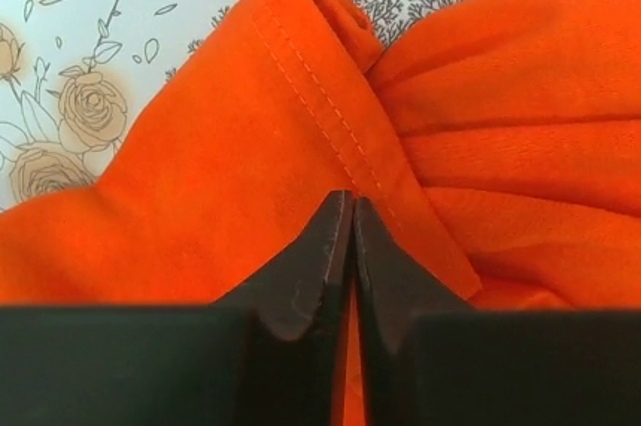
| the orange cloth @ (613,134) side-to-side offset from the gripper axis | Right by 6.6 centimeters |
| the orange cloth depth | 14.6 centimeters |
